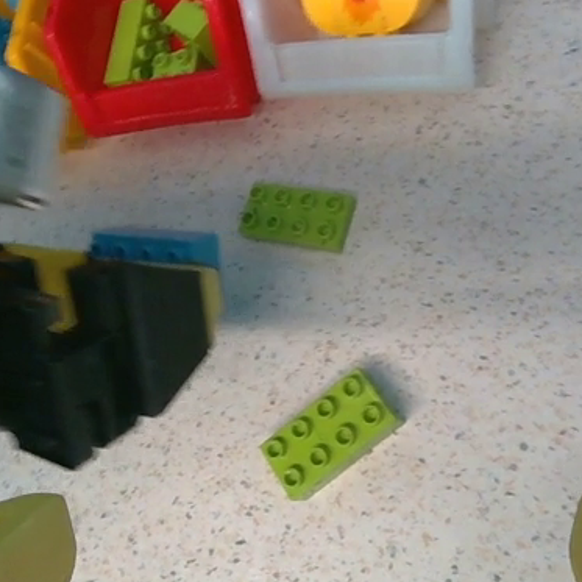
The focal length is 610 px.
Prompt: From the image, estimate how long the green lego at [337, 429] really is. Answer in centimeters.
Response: ~6.2 cm

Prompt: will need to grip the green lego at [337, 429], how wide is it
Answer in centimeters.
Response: ~3.3 cm

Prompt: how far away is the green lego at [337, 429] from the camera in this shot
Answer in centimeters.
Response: ~28.4 cm

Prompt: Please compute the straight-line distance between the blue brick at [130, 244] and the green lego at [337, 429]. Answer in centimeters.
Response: ~12.9 cm

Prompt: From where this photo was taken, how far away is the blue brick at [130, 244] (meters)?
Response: ~0.282 m

